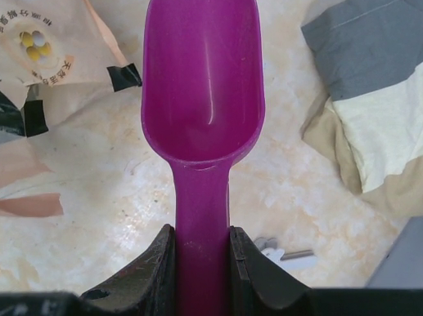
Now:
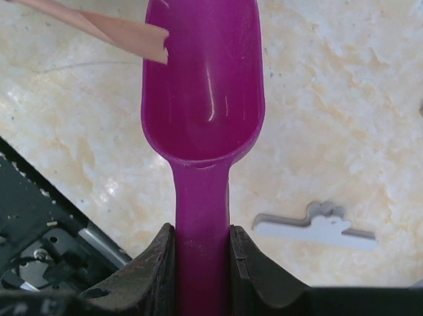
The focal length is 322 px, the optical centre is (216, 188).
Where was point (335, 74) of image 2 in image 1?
hidden
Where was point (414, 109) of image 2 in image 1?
[297, 139]
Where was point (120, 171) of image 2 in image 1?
[64, 275]
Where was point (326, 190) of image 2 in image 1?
[253, 228]
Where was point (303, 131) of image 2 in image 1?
hidden
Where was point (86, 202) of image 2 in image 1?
hidden
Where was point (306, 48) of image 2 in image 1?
hidden
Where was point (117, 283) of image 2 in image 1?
on the gripper
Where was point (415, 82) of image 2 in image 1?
[287, 120]
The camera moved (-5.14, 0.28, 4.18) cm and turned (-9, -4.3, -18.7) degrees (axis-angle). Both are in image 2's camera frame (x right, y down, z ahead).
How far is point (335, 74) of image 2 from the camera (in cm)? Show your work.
In image 1: hidden, so can't triangulate
Depth by eye ≈ 28.6 cm
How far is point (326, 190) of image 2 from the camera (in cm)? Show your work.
In image 1: (253, 228)
Lens distortion: small
With the camera's turn undone = (253, 228) rotated by (9, 4.3, 18.7) degrees = (270, 192)
Disparity in x = 270 − 326 = -56 px
Pixels from centre = 270 − 216 = 54 px
Depth = (focal length × move right − pixels from centre × move ahead) / disparity = (322 × (-5.14) − 54 × 4.18) / (-56) = (-1655.08 − 225.72) / (-56) = -1880.8 / (-56) = 33.6 cm
